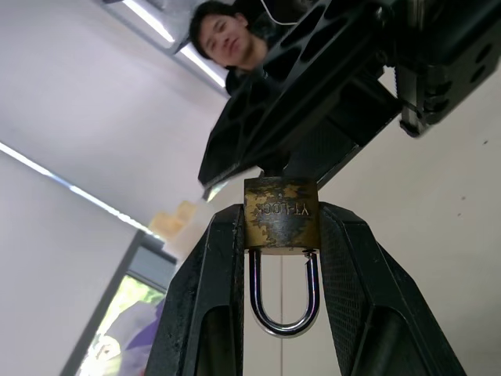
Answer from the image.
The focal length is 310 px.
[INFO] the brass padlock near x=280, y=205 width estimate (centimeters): 2
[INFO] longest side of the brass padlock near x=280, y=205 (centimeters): 5
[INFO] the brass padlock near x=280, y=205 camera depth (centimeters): 9
